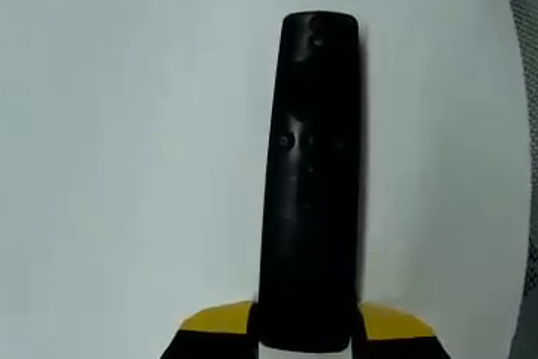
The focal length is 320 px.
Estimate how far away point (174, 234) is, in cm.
13.6
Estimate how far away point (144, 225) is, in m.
0.14
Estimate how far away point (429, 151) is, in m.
0.14
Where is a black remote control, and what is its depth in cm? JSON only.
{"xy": [313, 184], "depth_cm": 12.3}
